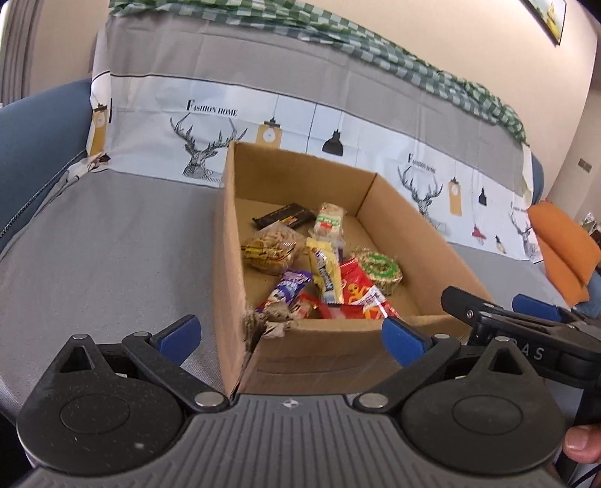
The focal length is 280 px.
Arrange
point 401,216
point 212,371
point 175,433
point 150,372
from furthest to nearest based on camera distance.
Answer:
point 401,216 → point 212,371 → point 150,372 → point 175,433

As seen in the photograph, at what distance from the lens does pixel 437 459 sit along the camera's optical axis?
0.037 meters

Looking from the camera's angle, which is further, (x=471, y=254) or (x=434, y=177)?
(x=434, y=177)

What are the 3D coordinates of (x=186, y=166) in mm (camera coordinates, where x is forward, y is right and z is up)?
(570, -238, 187)

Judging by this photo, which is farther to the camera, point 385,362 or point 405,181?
point 405,181

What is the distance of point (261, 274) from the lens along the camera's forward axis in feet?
1.120

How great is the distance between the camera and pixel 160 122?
556mm

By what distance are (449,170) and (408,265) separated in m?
0.580

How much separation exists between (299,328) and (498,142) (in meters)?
1.175

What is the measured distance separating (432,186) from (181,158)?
27.80 inches

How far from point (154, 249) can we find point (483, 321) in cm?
37.3

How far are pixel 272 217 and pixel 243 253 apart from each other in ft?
0.372

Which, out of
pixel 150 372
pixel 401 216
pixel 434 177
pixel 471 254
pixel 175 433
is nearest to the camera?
pixel 175 433

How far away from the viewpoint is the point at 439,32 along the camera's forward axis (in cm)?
68.7

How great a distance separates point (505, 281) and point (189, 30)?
41.56 inches

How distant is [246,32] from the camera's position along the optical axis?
0.520 m

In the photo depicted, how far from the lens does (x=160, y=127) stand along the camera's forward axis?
0.556 meters

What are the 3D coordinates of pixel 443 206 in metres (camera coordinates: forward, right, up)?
(0.768, 0.463, 0.138)

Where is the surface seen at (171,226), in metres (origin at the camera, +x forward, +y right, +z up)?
(0.399, -0.187, 0.038)

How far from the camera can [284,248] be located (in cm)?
33.2

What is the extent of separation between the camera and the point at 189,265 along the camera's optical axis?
352 mm

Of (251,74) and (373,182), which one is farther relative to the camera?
(251,74)

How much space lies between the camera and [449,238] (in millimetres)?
718
